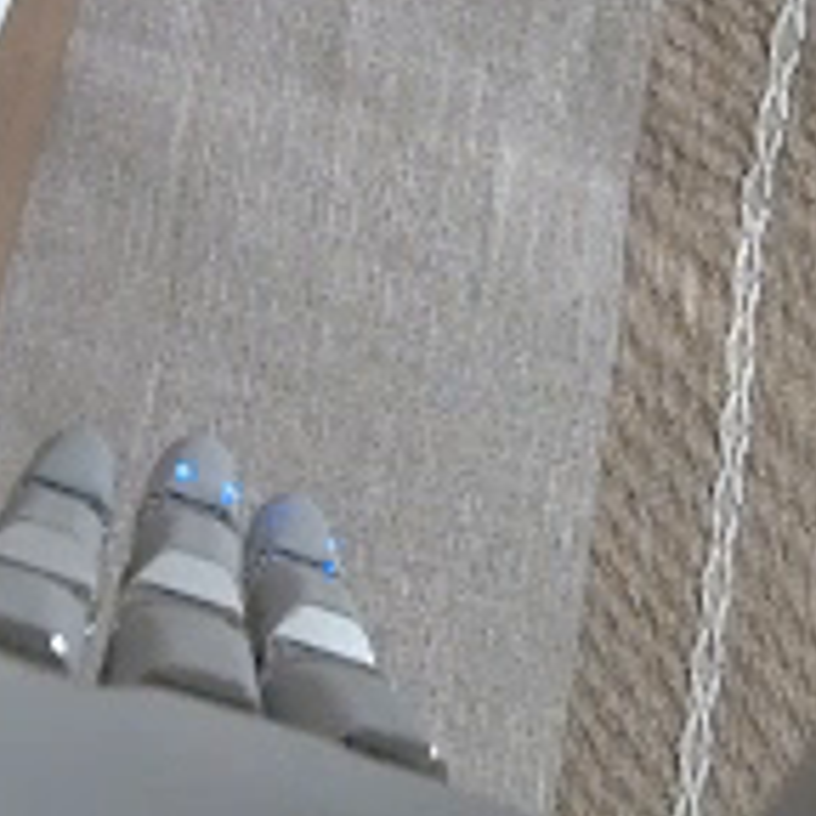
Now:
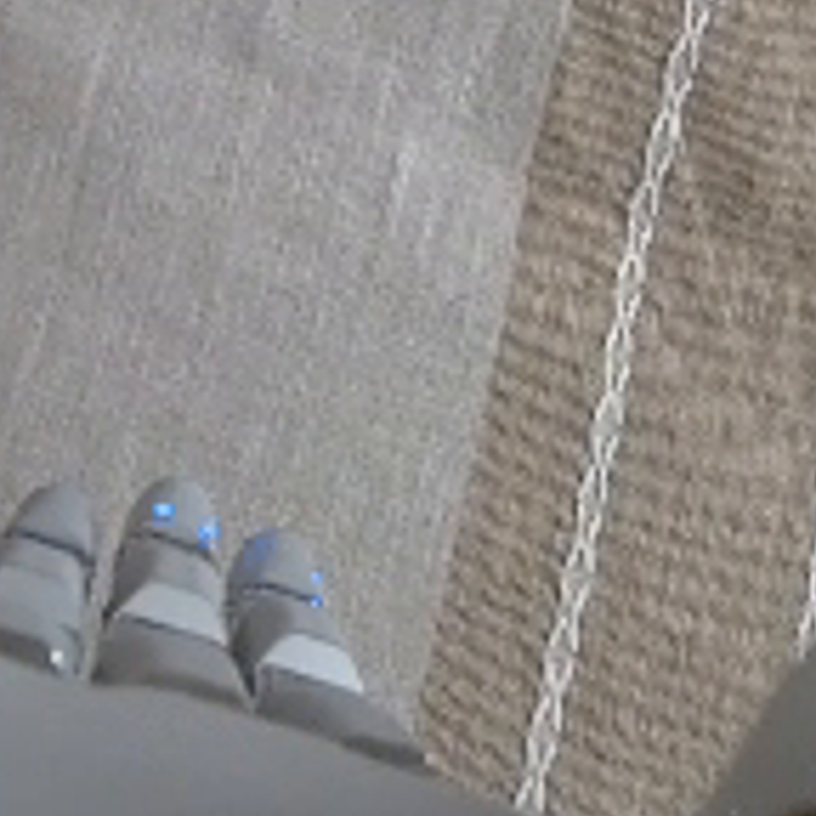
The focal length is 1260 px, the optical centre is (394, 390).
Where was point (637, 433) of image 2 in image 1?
[768, 430]
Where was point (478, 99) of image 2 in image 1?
[574, 97]
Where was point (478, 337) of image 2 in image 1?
[595, 347]
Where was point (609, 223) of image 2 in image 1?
[723, 211]
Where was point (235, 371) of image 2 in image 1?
[349, 410]
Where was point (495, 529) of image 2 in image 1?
[628, 545]
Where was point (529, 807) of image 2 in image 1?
out of view
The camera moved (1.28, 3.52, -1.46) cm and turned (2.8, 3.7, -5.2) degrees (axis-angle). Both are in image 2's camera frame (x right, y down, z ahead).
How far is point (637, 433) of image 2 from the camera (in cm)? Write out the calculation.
Same point in image 1: (768, 430)
Lens distortion: small
With the camera's turn undone = (768, 430) rotated by (-2.8, -3.7, 5.2) degrees = (674, 520)
Shift in y = 520 - 433 = 87 px
Pixels from centre = 520 - 390 = 130 px
Depth = (focal length * move down - pixels from centre * move ahead) / shift = (1260 * 3.52 - 130 * (-1.46)) / 87 = (4435.2 - (-189.8)) / 87 = 4625 / 87 = 53.2 cm
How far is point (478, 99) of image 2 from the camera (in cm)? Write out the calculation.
Same point in image 1: (574, 97)
Lens distortion: small, but non-square pixels can throw off triangulation
Depth: about 53.9 cm
